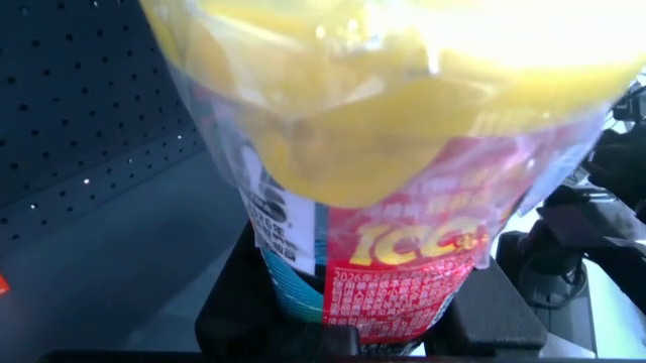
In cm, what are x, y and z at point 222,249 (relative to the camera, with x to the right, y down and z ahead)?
(-11.6, 7.4, 38.3)

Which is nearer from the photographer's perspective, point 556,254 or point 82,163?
point 82,163

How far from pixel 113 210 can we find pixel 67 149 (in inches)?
3.48

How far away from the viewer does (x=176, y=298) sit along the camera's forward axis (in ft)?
1.075

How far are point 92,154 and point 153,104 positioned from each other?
8.4cm

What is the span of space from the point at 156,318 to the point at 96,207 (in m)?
0.155

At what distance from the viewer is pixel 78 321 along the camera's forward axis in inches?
11.64

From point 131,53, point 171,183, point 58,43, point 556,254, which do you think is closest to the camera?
point 58,43

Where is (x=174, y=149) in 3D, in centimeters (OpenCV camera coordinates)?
(-19.6, -4.8, 43.5)

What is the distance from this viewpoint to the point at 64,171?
32.3 centimetres

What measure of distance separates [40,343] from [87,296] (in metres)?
0.046

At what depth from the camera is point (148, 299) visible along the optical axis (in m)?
0.324

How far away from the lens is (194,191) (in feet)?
1.406

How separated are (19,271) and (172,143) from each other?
202 mm

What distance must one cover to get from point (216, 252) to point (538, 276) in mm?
529

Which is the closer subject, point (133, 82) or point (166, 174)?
point (133, 82)

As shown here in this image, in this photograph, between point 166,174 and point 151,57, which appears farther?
point 166,174

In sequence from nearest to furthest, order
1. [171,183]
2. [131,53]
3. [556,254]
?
[131,53], [171,183], [556,254]

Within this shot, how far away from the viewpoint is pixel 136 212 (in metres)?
0.386

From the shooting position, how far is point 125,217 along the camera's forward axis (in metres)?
0.378

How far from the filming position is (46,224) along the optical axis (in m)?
0.331

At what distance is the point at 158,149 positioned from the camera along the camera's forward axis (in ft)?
1.355

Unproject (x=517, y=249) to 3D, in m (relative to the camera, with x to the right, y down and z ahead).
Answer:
(0.357, 0.116, 0.599)
